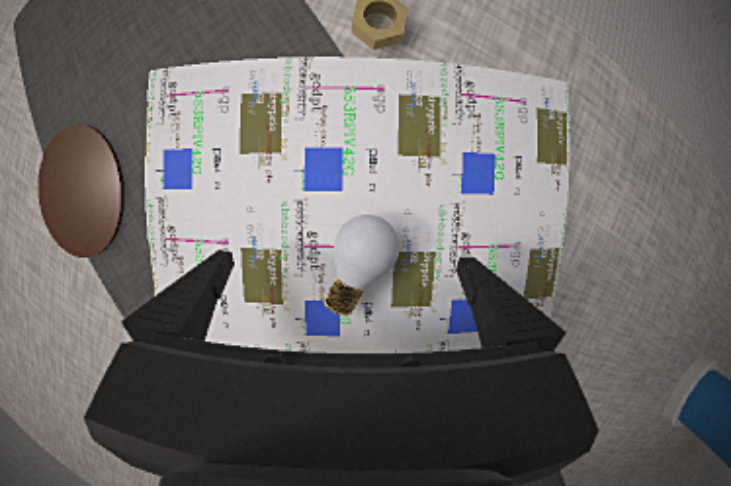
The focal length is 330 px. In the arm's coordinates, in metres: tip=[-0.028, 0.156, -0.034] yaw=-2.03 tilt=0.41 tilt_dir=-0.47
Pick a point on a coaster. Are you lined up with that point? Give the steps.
Coaster: at (81, 190)
Going straight down, the gripper lands at: (345, 260)
Offset right in the picture ~ -0.167 m
Offset up in the picture ~ 0.022 m
Picture right, in the arm's axes = (cos(yaw), sin(yaw)) = (cos(-2.03), sin(-2.03)) = (-0.443, -0.896)
Picture up, in the arm's axes = (-sin(yaw), cos(yaw)) = (0.896, -0.443)
Move = offset right * picture right + offset up * picture up = -0.167 * (-0.443, -0.896) + 0.022 * (0.896, -0.443) = (0.094, 0.140) m
Goal = tip + move = (-0.028, 0.156) + (0.094, 0.140) = (0.066, 0.296) m
Distance to move = sqrt(0.094**2 + 0.140**2) = 0.169 m
Lined up (within 0.02 m)? 0.169 >= 0.02, so no
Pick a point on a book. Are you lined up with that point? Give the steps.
Book: at (337, 161)
Going straight down, the gripper lands at: (345, 260)
Offset right in the picture ~ -0.005 m
Offset up in the picture ~ 0.039 m
Picture right, in the arm's axes = (cos(yaw), sin(yaw)) = (cos(-2.03), sin(-2.03)) = (-0.443, -0.896)
Picture up, in the arm's axes = (-sin(yaw), cos(yaw)) = (0.896, -0.443)
Move = offset right * picture right + offset up * picture up = -0.005 * (-0.443, -0.896) + 0.039 * (0.896, -0.443) = (0.037, -0.013) m
Goal = tip + move = (-0.028, 0.156) + (0.037, -0.013) = (0.009, 0.143) m
Distance to move = sqrt(0.037**2 + (-0.013)**2) = 0.039 m
Lined up (within 0.02 m)? 0.039 >= 0.02, so no
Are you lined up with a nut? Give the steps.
Nut: at (386, 8)
Going straight down, the gripper lands at: (345, 260)
Offset right in the picture ~ 0.018 m
Offset up in the picture ~ 0.119 m
Picture right, in the arm's axes = (cos(yaw), sin(yaw)) = (cos(-2.03), sin(-2.03)) = (-0.443, -0.896)
Picture up, in the arm's axes = (-sin(yaw), cos(yaw)) = (0.896, -0.443)
Move = offset right * picture right + offset up * picture up = 0.018 * (-0.443, -0.896) + 0.119 * (0.896, -0.443) = (0.099, -0.069) m
Goal = tip + move = (-0.028, 0.156) + (0.099, -0.069) = (0.071, 0.087) m
Distance to move = sqrt(0.099**2 + (-0.069)**2) = 0.121 m
Lined up (within 0.02 m)? 0.121 >= 0.02, so no
